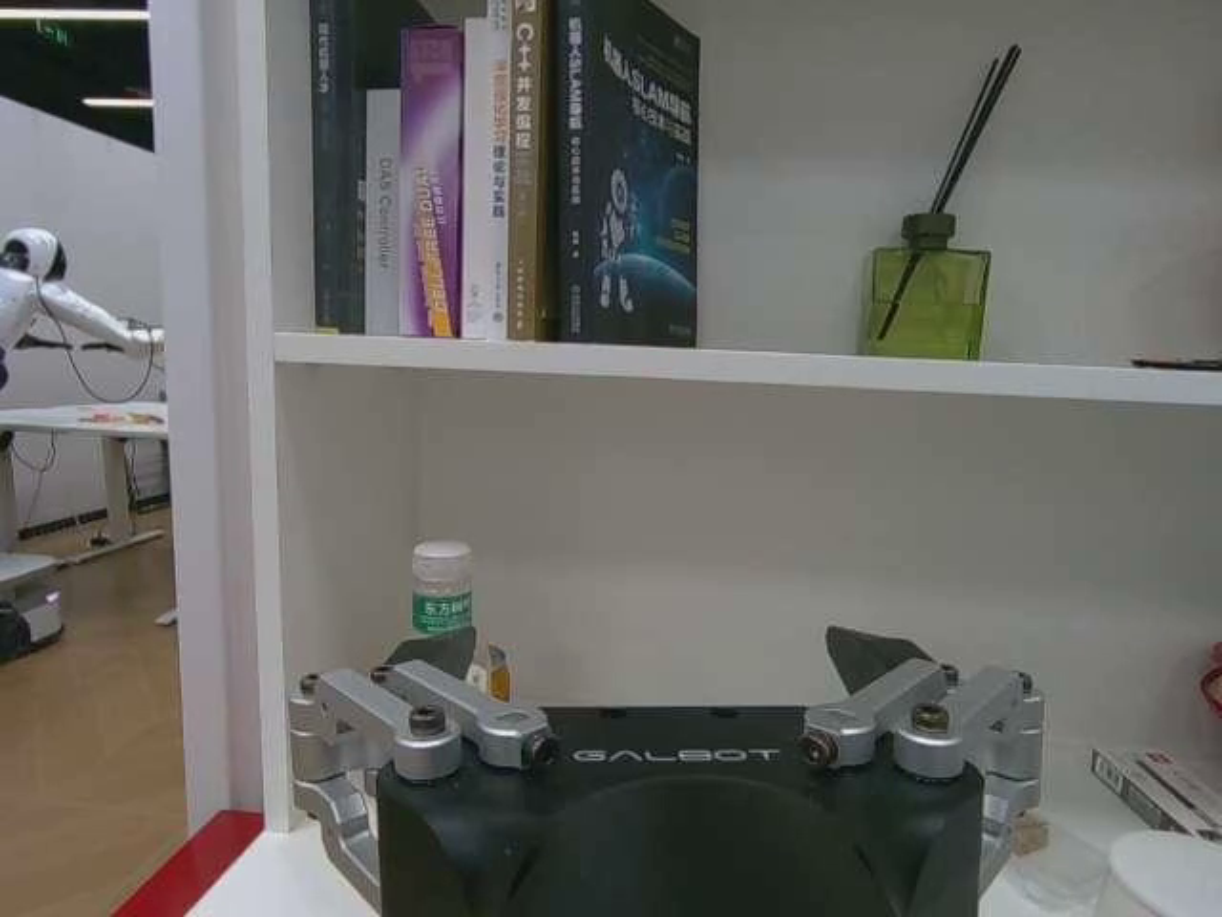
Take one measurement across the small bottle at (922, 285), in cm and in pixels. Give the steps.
True size ≈ 8.8 cm
Edges: (869, 283), (986, 289)
Size in pixels = √((986 - 869)² + (289 - 283)²) = 117 px
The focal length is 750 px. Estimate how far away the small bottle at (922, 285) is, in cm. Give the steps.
Distance = focal length × true size / size in pixels = 750 × 8.8 / 117 = 56.4 cm
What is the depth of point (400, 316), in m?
0.504
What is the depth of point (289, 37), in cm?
44.8
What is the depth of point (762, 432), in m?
0.653
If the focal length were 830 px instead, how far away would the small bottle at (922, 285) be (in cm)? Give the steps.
Distance = focal length × true size / size in pixels = 830 × 8.8 / 117 = 62.4 cm
